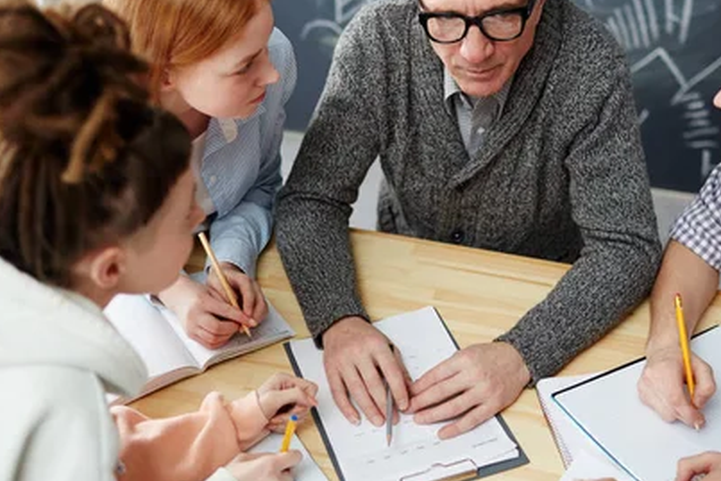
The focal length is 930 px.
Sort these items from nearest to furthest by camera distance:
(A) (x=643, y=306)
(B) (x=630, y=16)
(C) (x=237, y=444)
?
(C) (x=237, y=444), (A) (x=643, y=306), (B) (x=630, y=16)

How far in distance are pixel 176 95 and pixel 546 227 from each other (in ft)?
2.38

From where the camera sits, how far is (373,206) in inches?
118

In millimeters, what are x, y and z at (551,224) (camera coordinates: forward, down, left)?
(1736, -30, -362)

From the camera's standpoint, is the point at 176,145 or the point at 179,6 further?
the point at 179,6

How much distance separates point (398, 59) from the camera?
1.54 meters

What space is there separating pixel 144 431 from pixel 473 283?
55 cm

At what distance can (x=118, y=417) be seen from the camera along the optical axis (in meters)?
1.16

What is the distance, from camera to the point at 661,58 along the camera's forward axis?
265 cm

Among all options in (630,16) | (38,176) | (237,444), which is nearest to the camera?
(38,176)

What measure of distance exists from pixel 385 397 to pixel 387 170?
580 mm

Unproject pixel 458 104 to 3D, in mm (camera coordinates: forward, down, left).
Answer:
(1585, -234, -169)

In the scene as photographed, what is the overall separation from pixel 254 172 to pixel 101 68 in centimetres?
77

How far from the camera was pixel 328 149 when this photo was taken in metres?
1.57

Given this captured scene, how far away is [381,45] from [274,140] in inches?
11.5

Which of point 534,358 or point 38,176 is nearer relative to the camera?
point 38,176

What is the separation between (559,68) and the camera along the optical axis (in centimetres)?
150

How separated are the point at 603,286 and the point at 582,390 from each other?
0.19 meters

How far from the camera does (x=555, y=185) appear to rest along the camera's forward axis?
162 cm

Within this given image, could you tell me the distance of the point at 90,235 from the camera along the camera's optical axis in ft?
2.95

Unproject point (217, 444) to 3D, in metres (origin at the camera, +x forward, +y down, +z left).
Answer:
(1.15, 0.25, 0.17)

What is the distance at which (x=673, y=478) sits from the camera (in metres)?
1.10

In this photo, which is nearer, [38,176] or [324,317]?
[38,176]
